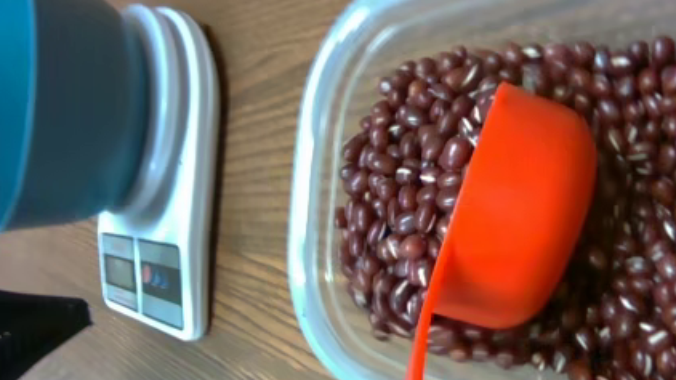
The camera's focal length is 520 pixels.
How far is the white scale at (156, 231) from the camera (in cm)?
34.8
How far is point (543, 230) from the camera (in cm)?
11.9
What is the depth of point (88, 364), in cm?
48.7
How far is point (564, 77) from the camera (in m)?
0.143
